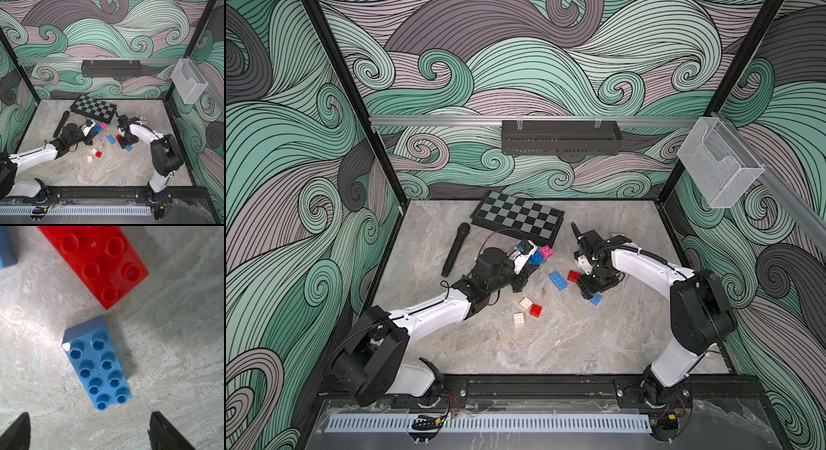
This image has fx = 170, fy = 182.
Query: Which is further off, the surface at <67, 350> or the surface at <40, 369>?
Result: the surface at <40, 369>
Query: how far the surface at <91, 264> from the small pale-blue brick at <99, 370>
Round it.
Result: 7 cm
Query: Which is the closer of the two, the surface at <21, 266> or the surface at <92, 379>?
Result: the surface at <21, 266>
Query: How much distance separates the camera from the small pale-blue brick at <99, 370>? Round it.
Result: 12 cm
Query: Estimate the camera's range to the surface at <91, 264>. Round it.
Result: 8 cm
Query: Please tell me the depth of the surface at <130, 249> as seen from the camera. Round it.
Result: 9 cm
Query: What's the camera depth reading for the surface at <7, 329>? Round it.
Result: 11 cm
